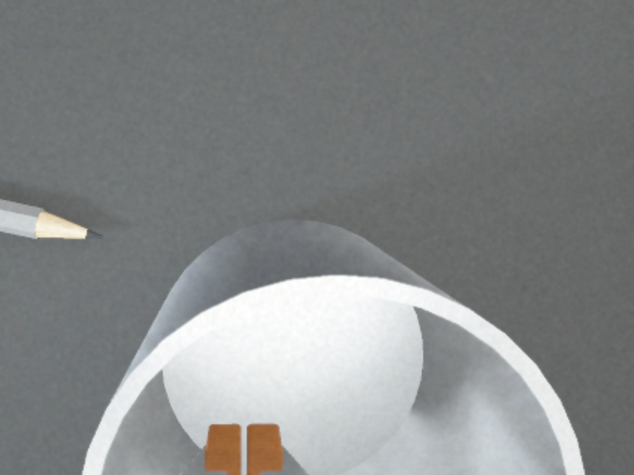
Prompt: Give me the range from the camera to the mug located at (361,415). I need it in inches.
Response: I'd estimate 7.6 in.

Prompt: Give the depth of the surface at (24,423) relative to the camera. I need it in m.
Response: 0.184 m, roughly.

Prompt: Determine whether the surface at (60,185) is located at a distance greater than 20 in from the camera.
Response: no

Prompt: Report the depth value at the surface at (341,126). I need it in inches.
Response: About 7.2 in.

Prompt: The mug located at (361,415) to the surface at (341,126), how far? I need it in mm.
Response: They're about 91 mm apart.

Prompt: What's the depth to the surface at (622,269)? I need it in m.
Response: The depth is 0.201 m.

